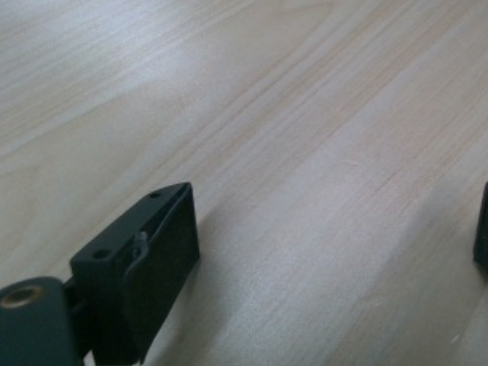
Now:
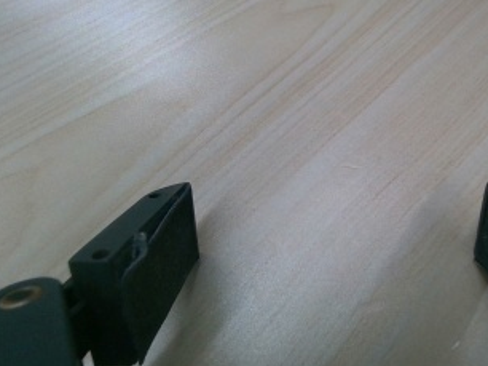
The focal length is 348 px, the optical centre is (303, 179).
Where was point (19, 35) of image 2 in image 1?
[19, 34]
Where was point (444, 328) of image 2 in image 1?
[443, 322]
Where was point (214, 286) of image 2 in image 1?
[215, 282]
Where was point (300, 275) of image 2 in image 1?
[300, 271]
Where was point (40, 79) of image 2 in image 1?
[40, 77]
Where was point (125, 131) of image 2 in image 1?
[125, 129]
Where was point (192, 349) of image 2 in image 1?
[193, 344]
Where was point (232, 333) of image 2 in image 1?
[232, 328]
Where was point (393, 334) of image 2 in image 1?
[392, 329]
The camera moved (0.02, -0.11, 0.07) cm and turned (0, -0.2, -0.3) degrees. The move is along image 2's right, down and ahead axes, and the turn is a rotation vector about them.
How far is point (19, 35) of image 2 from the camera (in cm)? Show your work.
Match in image 1: (19, 34)
Lens distortion: small
Corrected for the turn = (19, 34) rotated by (0, 0.2, 0.3) degrees = (22, 33)
Parallax in x = 22 - 19 = 3 px, too small to triangulate
Depth ≈ 14.8 cm
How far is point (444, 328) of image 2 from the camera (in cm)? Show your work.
Match in image 1: (443, 322)
Lens distortion: small
Corrected for the turn = (443, 322) rotated by (0, 0.2, 0.3) degrees = (444, 323)
Parallax in y = 323 - 328 = -5 px, too small to triangulate
Depth ≈ 9.6 cm
